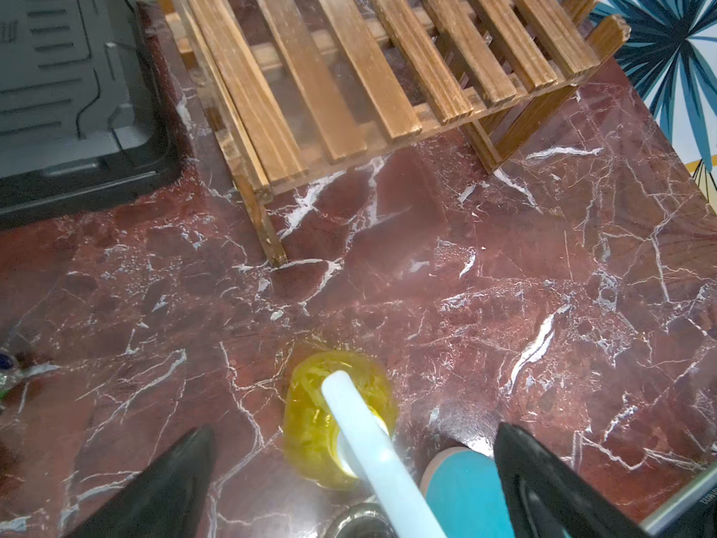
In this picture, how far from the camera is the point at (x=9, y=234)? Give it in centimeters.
27.1 centimeters
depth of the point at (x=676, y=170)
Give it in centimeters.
45.0 centimeters
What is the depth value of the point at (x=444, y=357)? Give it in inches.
12.4 inches
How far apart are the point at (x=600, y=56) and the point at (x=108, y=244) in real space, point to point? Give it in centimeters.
45.8 centimeters
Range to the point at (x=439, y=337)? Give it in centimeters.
31.9 centimeters
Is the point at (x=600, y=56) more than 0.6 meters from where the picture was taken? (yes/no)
No
